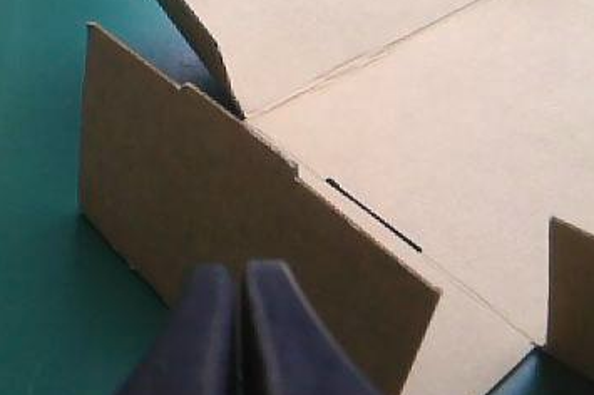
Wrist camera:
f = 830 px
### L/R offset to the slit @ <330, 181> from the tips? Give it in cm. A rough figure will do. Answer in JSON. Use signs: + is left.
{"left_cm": -5}

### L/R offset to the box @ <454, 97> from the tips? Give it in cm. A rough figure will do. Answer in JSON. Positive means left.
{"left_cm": -13}

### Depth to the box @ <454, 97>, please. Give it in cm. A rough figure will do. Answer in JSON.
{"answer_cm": 47}

